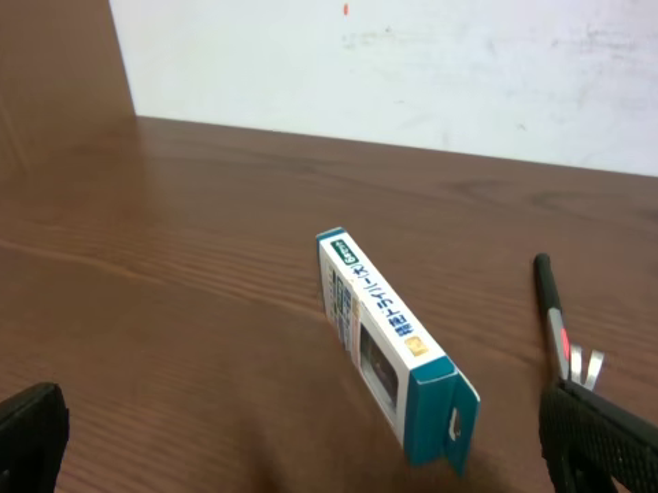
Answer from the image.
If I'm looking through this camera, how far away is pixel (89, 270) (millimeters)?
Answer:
Pixel (89, 270) sits about 393 mm away.
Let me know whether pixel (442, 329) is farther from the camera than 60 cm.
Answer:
Nope
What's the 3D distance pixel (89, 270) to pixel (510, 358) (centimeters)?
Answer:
It comes to 35.6 cm.
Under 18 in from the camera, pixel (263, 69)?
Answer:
Nope
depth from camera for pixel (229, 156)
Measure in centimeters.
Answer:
Approximately 59.0 cm.
